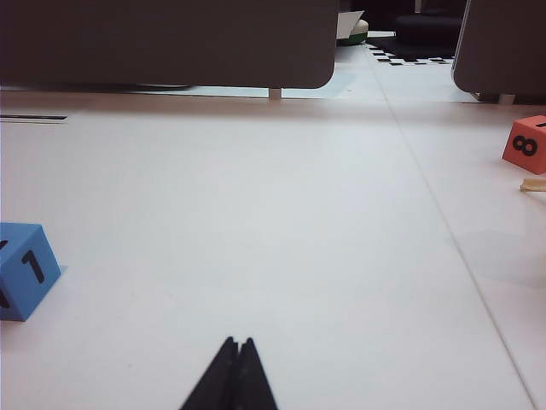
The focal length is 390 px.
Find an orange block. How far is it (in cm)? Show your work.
Pixel: (525, 143)
Edge pixels: (524, 118), (524, 168)
Span in the image = 168 - 118 = 50 px
Real span ≈ 6.1 cm
Distance from the camera = focal length · real span / span in the image = 390 · 6.1 / 50 = 47.6 cm
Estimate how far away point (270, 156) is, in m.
0.503
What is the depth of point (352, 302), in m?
0.293
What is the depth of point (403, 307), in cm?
28.9
